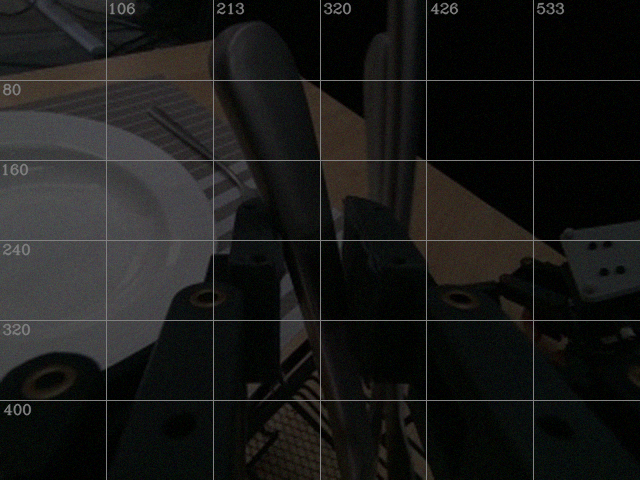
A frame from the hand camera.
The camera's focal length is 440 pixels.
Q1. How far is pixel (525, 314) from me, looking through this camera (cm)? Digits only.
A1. 33.4

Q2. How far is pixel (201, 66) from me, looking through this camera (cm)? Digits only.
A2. 49.5

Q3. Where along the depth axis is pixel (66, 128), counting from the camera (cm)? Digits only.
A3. 29.8

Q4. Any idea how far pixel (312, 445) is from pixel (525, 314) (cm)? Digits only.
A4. 19.1

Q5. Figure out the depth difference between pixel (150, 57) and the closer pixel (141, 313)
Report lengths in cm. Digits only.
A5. 24.2

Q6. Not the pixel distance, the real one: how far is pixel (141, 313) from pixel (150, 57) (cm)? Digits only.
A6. 35.8

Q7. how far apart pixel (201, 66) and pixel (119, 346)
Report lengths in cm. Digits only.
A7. 38.6

